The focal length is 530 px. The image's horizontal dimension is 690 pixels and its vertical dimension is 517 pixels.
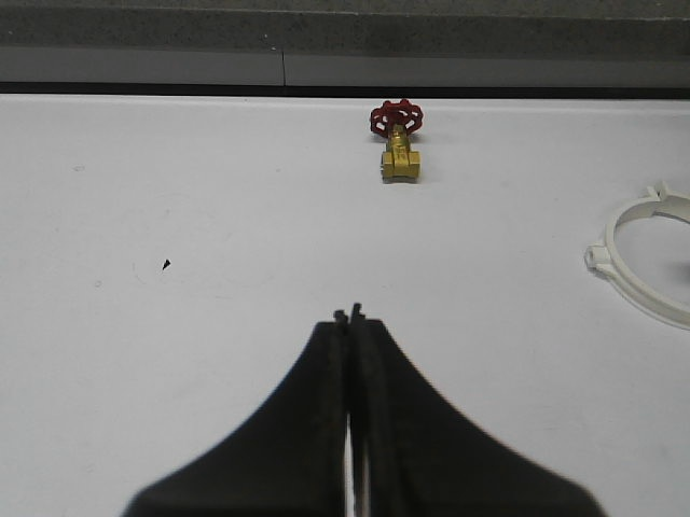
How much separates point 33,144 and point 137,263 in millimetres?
193

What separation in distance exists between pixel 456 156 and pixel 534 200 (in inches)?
3.35

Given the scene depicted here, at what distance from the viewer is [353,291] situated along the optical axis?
409mm

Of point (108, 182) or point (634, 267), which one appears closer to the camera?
point (634, 267)

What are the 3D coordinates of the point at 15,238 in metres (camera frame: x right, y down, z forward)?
(-0.269, 0.003, 0.434)

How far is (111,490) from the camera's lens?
0.312m

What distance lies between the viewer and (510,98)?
0.581 meters

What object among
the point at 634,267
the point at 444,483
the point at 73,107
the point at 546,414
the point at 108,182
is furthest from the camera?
the point at 73,107

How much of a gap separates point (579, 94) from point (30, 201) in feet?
1.826

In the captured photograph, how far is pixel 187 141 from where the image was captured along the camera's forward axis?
1.701ft

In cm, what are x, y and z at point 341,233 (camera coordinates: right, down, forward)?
(-0.4, -0.1, 44.8)

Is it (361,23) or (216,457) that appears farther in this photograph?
(361,23)

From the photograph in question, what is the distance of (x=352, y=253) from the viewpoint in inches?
17.08

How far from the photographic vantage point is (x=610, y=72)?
56.3 cm

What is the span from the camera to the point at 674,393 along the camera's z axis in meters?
0.358

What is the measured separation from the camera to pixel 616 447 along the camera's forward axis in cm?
33.4

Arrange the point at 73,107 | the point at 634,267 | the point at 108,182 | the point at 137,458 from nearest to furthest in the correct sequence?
the point at 137,458 < the point at 634,267 < the point at 108,182 < the point at 73,107

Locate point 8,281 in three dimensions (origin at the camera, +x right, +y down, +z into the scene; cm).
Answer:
(-25.7, 3.6, 40.6)

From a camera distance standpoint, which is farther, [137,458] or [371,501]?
[137,458]

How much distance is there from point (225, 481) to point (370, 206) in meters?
0.413

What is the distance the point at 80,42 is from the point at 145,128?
101mm

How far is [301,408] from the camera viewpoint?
8.3cm

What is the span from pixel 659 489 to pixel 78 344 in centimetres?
38.7
